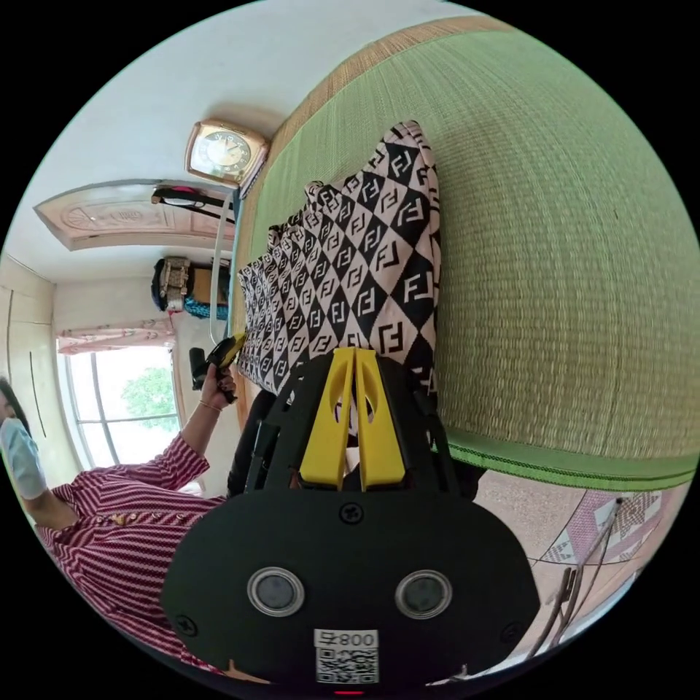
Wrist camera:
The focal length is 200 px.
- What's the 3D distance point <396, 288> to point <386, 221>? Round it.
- 0.08m
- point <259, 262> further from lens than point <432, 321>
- yes
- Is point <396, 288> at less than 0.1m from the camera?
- no
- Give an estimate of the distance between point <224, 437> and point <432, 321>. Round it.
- 3.68m
